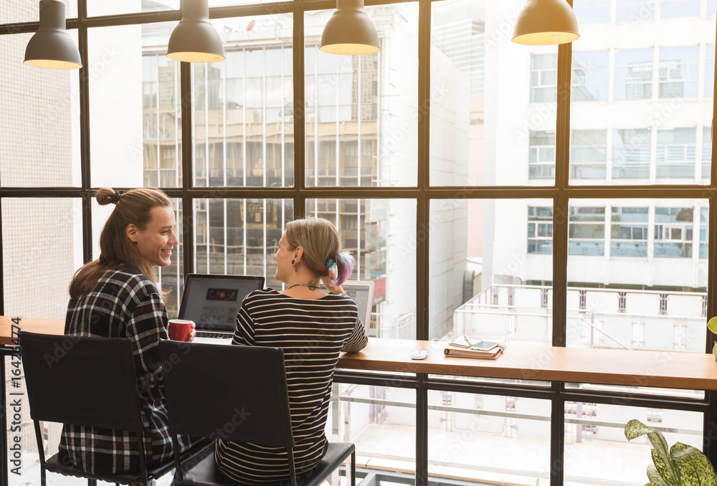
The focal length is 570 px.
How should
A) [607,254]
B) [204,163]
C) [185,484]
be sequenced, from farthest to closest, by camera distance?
[204,163], [607,254], [185,484]

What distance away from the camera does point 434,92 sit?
2555 millimetres

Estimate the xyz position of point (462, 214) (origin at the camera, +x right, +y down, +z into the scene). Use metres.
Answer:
(0.46, -0.13, 2.57)

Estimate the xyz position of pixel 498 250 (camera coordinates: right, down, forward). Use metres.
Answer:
(0.63, 0.03, 2.56)

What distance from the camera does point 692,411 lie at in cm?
230

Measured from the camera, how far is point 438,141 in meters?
2.57

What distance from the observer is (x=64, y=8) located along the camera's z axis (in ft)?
8.68

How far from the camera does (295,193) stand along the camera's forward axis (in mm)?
2750

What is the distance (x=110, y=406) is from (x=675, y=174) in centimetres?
221

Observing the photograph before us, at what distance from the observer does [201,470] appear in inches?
69.1

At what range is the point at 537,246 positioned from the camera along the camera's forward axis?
8.11 feet

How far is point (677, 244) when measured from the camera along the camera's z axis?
7.59 feet

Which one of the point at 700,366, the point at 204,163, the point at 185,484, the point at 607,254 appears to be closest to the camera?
the point at 185,484

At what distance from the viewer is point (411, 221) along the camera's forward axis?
262 centimetres

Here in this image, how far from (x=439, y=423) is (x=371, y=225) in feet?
3.18

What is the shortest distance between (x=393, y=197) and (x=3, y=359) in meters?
2.36

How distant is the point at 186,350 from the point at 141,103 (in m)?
1.97

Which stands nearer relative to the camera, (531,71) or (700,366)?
(700,366)

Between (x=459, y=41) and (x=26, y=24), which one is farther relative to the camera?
(x=26, y=24)

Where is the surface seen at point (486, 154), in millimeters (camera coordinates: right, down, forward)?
(562, -389, 2521)

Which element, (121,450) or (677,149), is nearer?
(121,450)

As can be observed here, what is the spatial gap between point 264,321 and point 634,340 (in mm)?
1621

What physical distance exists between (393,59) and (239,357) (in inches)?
65.8
